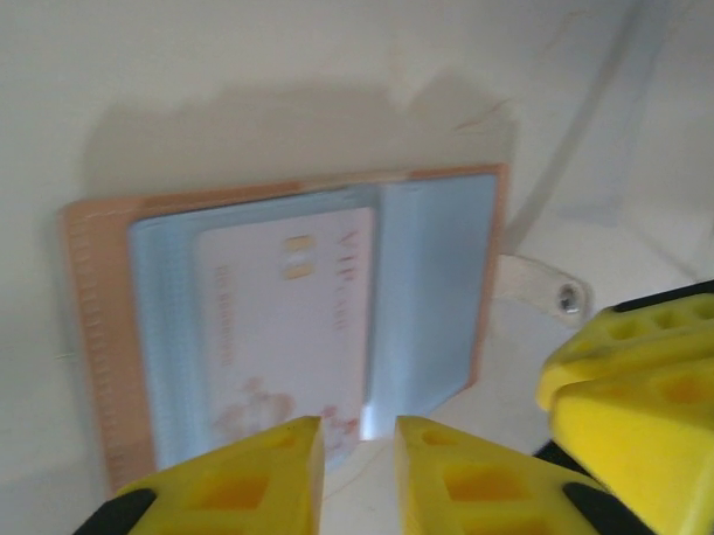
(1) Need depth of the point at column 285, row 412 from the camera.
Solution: 13.4 centimeters
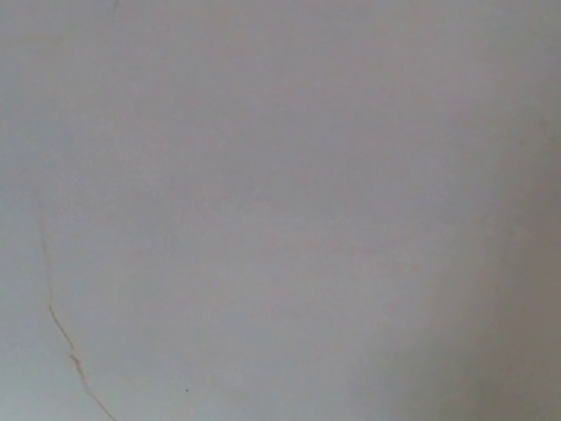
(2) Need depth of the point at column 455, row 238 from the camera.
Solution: 17.9 centimeters
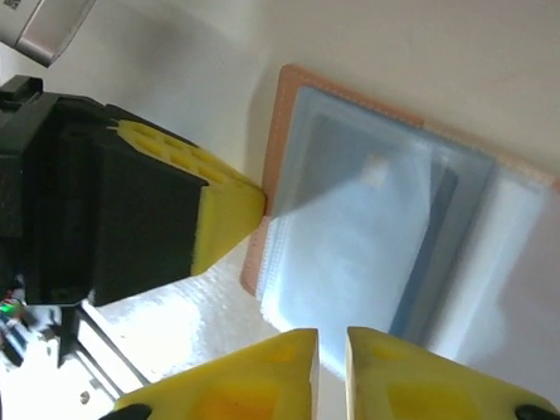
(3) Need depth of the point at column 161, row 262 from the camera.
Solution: 17.6 centimeters
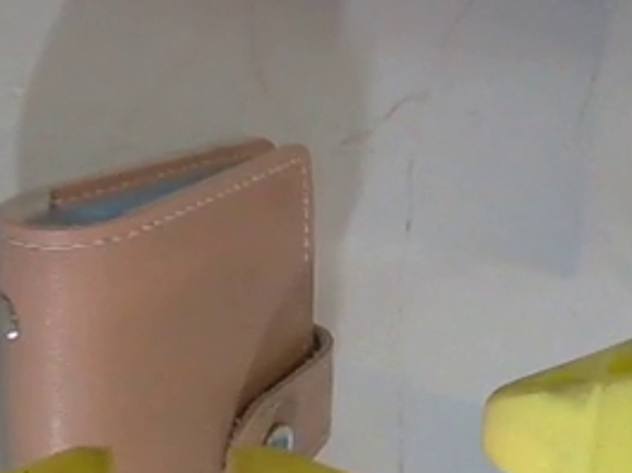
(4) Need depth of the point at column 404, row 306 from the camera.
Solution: 26.9 centimeters
